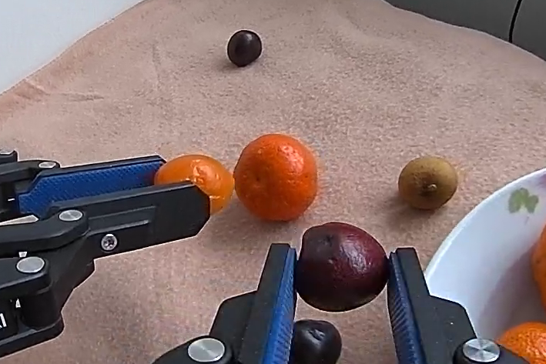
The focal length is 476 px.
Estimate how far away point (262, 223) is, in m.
0.228
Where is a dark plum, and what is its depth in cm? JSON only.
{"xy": [341, 276], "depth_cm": 11.2}
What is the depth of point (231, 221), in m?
0.231
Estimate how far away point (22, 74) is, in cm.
33.1
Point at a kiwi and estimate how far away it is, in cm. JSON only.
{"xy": [426, 182], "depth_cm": 21.1}
